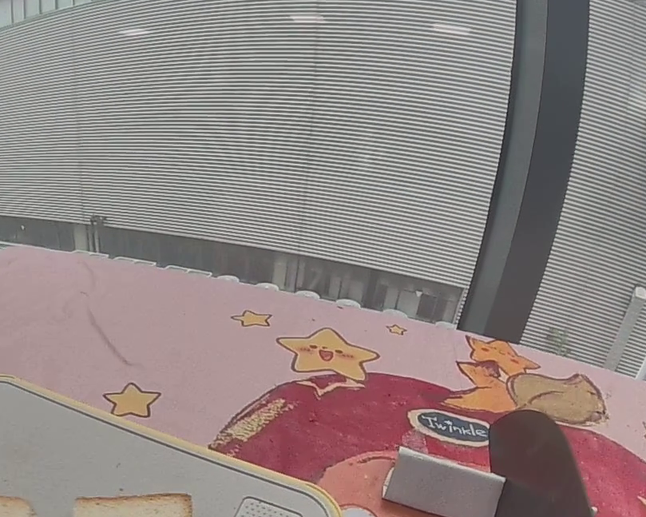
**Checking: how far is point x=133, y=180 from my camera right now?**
roughly 91.6 cm

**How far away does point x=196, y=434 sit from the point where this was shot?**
roughly 22.5 cm

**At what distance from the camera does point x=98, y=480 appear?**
roughly 16.8 cm

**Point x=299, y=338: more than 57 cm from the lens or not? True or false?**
false

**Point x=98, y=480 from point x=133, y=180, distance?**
roughly 86.9 cm

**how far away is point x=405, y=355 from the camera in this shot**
roughly 37.1 cm

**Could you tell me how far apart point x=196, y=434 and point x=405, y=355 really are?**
roughly 20.8 cm

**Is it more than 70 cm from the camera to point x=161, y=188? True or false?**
true

